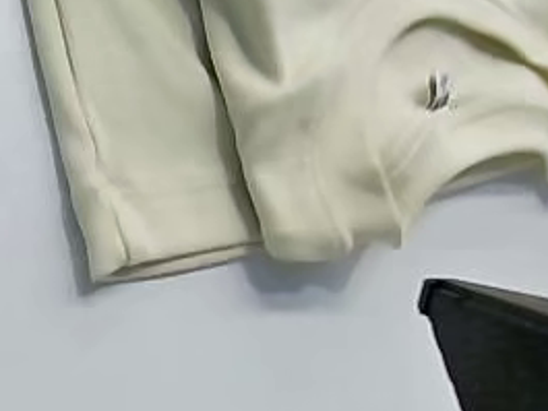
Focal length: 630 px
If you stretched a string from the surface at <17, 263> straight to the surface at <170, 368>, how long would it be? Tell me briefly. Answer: Straight line: 5.3 centimeters.
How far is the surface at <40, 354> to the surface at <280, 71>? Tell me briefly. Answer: Approximately 10.8 centimeters.
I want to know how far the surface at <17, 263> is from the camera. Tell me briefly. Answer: 15.2 centimeters.
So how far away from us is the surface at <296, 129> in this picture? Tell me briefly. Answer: Maybe 20.0 centimeters.
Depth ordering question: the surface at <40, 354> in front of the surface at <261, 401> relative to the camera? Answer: Yep.
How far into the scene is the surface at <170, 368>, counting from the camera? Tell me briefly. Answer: 17.3 centimeters, roughly.
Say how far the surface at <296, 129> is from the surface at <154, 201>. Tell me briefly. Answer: ~5.1 centimeters
